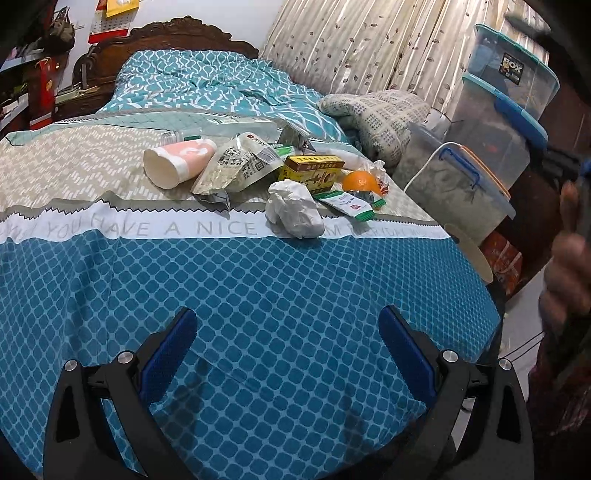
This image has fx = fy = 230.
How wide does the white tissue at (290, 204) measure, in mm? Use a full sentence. To grasp the white tissue at (290, 204), the gripper must open about 54 millimetres.
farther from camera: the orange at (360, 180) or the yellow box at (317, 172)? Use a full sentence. Of the orange at (360, 180) and the yellow box at (317, 172), the one farther from the camera is the orange.
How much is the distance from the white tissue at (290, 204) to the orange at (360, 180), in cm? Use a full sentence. distance from the white tissue at (290, 204) to the orange at (360, 180) is roughly 21.4 centimetres
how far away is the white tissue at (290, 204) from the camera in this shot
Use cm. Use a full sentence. The estimated depth of the white tissue at (290, 204) from the camera is 21.5 centimetres.
